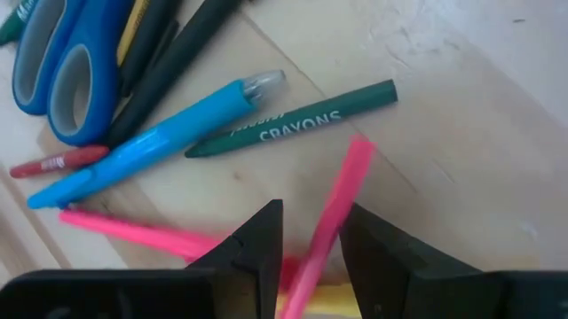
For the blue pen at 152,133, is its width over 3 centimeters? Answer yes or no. no
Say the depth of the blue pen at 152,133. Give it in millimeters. about 121 millimeters
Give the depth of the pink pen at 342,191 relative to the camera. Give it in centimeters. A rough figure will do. about 10 centimeters
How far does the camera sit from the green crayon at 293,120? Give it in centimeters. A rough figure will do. about 11 centimeters
